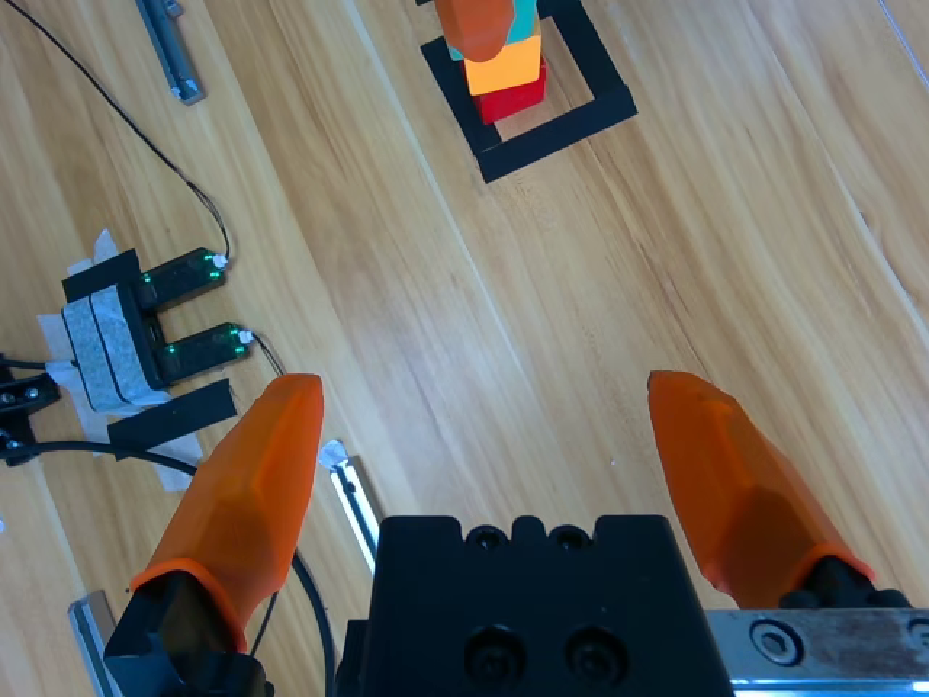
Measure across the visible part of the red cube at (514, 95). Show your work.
Real size ≈ 4.4 cm
Opposite edges: (481, 116), (546, 75)
Size in pixels = √((546 - 481)² + (116 - 75)²) = 77 px
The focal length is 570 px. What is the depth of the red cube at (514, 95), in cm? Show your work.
Distance = focal length · real size / size in pixels = 570 · 4.4 / 77 = 32.6 cm
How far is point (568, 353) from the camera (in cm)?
34.2
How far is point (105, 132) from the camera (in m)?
0.382
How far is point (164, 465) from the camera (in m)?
0.363
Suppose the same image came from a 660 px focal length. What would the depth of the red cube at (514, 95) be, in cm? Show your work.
Distance = focal length · real size / size in pixels = 660 · 4.4 / 77 = 37.7 cm
